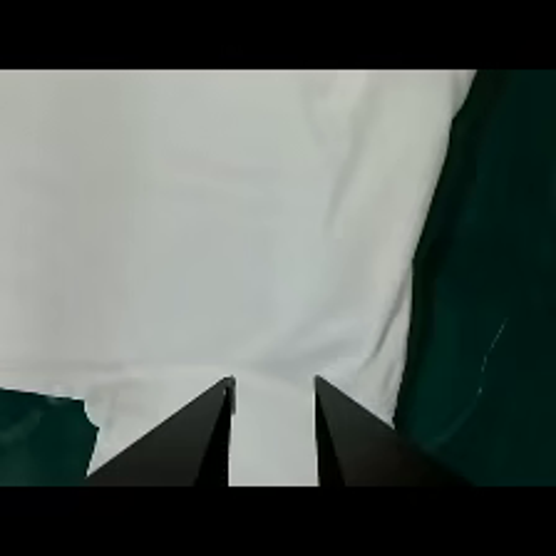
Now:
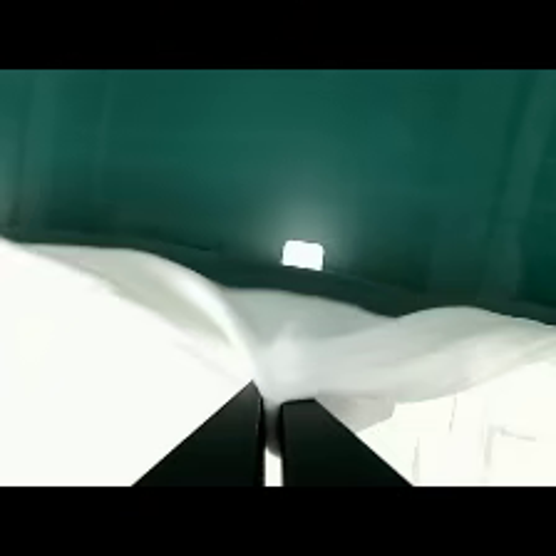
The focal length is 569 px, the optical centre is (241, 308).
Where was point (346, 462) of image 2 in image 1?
on the gripper
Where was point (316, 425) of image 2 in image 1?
on the gripper
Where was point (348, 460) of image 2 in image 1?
on the gripper
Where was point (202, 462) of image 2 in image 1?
on the gripper
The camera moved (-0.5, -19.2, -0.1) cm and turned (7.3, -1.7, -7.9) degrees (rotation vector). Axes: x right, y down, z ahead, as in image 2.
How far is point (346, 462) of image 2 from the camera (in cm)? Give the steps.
In image 1: it moves with the camera, so can't triangulate
Estimated depth ≈ 11.1 cm
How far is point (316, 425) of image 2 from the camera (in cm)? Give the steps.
In image 1: it moves with the camera, so can't triangulate
Estimated depth ≈ 13.0 cm
